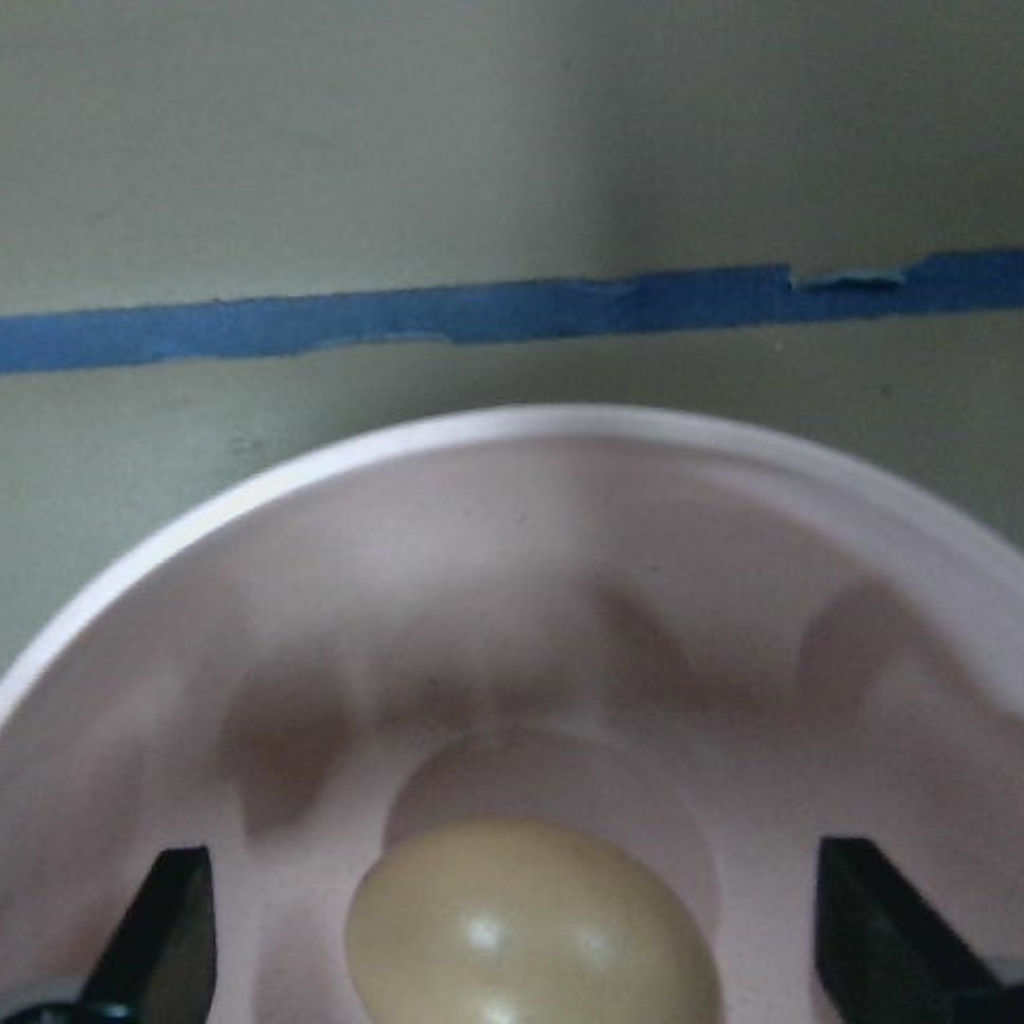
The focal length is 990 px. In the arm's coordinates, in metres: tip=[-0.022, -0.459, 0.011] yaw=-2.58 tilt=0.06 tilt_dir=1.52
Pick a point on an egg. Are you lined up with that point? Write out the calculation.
Egg: at (489, 918)
Going straight down, the gripper lands at: (506, 869)
Offset right in the picture: about -0.003 m
Offset up in the picture: about 0.002 m
Picture right, in the arm's axes = (cos(yaw), sin(yaw)) = (cos(-2.58), sin(-2.58)) = (-0.846, -0.533)
Picture up, in the arm's axes = (-sin(yaw), cos(yaw)) = (0.533, -0.846)
Move = offset right * picture right + offset up * picture up = -0.003 * (-0.846, -0.533) + 0.002 * (0.533, -0.846) = (0.004, 0.000) m
Target = tip + move = (-0.022, -0.459) + (0.004, 0.000) = (-0.018, -0.459) m
Distance to move = sqrt(0.004^2 + 0.000^2) = 0.004 m
Lined up (within 0.02 m)? 0.004 < 0.02, so yes
